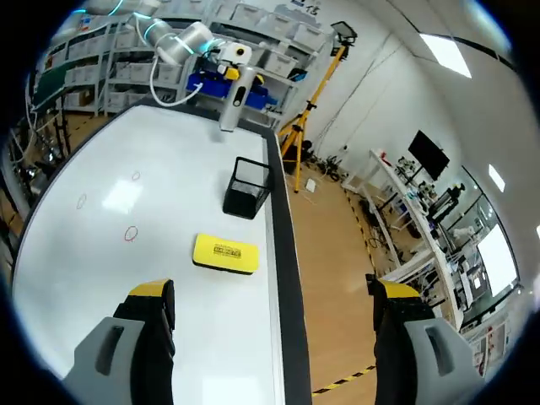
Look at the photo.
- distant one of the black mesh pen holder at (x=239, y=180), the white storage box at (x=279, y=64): white storage box
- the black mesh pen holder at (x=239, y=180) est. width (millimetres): 72
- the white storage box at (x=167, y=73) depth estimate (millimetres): 1236
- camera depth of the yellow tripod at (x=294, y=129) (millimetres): 1641
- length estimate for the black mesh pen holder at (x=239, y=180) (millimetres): 117
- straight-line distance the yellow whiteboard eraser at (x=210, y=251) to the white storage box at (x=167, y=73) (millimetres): 2056
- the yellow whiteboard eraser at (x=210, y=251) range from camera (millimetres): 265
